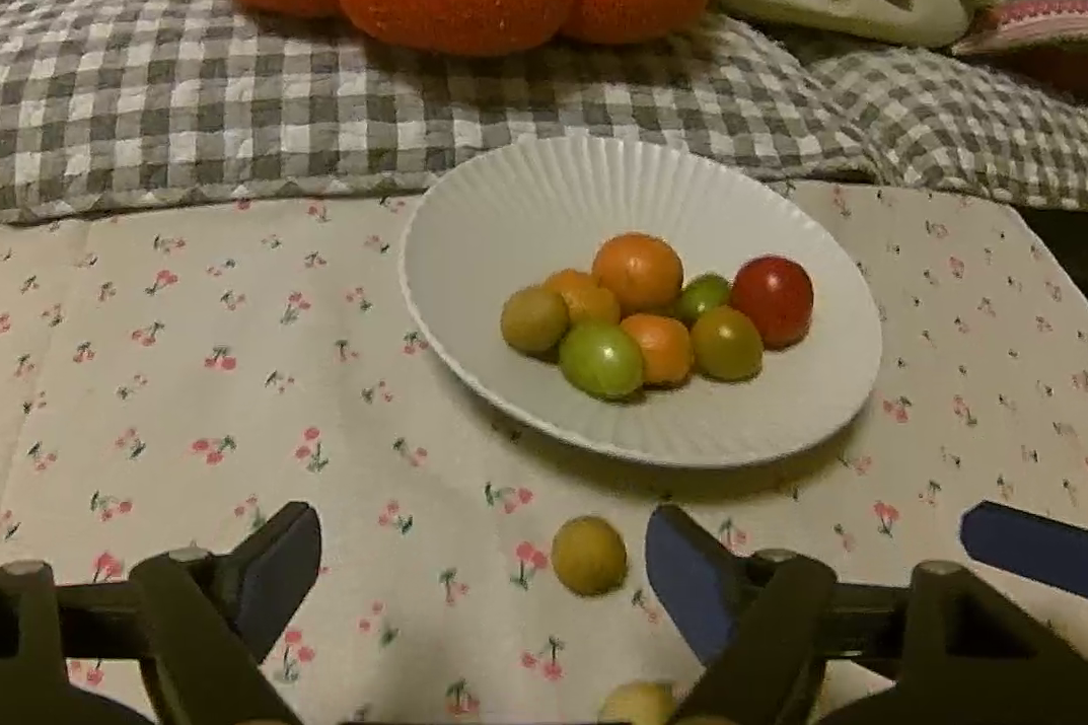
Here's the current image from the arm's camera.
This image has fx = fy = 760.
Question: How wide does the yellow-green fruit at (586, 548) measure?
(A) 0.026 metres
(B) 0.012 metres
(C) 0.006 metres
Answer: (A) 0.026 metres

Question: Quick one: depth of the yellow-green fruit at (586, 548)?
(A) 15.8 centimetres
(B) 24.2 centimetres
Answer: (B) 24.2 centimetres

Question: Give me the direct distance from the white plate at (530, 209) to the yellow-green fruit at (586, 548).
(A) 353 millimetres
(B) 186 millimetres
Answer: (B) 186 millimetres

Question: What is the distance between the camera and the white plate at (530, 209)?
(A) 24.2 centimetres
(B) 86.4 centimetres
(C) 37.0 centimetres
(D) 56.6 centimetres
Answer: (C) 37.0 centimetres

